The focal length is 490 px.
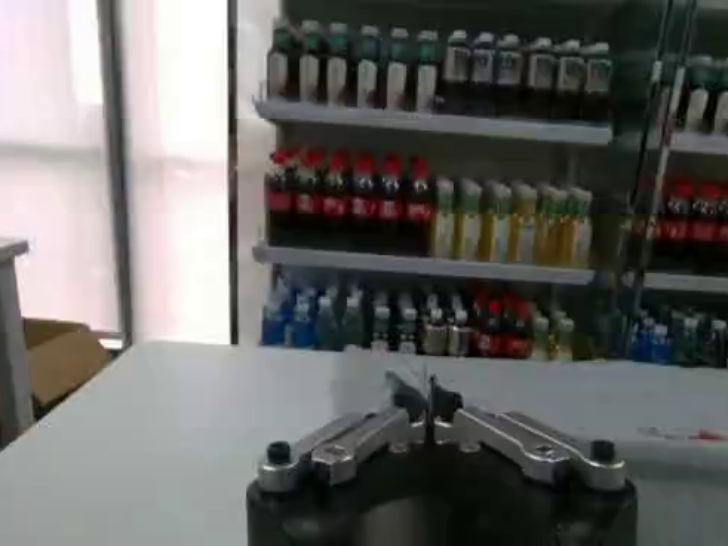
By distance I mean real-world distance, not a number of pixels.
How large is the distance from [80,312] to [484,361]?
2050mm

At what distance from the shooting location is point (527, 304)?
4.317 feet

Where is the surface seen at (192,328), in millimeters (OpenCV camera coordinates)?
(-716, 234, 2097)

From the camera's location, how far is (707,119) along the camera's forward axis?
4.001ft

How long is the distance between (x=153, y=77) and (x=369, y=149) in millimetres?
908

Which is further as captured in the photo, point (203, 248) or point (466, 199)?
point (203, 248)

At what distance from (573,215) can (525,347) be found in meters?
0.376

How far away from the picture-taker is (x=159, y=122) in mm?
1886

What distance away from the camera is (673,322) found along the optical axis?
1.317m

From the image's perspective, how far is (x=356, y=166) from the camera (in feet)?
4.225

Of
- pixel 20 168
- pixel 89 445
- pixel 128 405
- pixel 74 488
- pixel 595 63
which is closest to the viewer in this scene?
pixel 74 488

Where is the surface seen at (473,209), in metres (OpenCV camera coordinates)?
(0.288, -0.164, 1.260)

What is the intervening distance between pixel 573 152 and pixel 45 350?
1.895m

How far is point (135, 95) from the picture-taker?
6.115ft

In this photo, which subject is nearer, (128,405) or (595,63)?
(128,405)

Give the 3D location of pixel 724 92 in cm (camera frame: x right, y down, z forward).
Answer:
(92.3, -46.1, 118.8)

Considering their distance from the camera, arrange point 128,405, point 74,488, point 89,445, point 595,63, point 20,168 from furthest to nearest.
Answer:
point 20,168, point 595,63, point 128,405, point 89,445, point 74,488

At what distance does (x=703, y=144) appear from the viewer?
1.182m

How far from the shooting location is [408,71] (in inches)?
47.64

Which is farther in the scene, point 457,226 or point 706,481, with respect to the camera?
point 457,226

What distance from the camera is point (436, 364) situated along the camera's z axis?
0.499 m

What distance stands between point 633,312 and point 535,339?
25.7 centimetres

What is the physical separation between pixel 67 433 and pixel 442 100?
112.6cm
